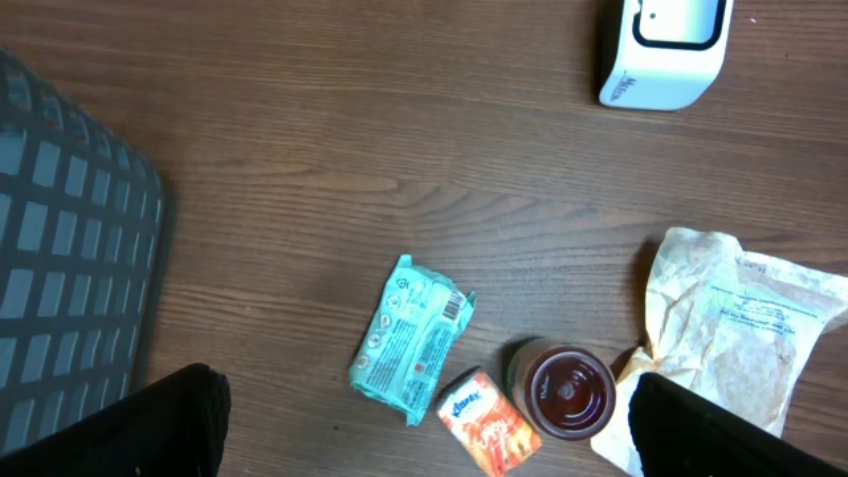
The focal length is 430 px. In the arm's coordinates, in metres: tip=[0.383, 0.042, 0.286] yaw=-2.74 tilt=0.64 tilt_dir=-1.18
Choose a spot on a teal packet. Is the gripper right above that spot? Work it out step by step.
Teal packet: pixel (422, 316)
Where the gripper would land: (421, 338)
Offset right in the image ≈ 0.001 m
Offset up in the image ≈ 0.019 m
Image right, in the arm's axes = (cos(yaw), sin(yaw)) = (cos(-2.74), sin(-2.74)) = (-0.920, -0.391)
Image up, in the arm's axes = (-sin(yaw), cos(yaw)) = (0.391, -0.920)
Move = offset right × image right + offset up × image up = 0.001 × (-0.920, -0.391) + 0.019 × (0.391, -0.920) = (0.007, -0.018) m
Target = tip + move = (0.383, 0.042) + (0.007, -0.018) = (0.390, 0.024) m
Length of the move = √(0.007² + (-0.018)²) = 0.019 m
Lined up (within 0.02 m)? 0.019 < 0.02, so yes
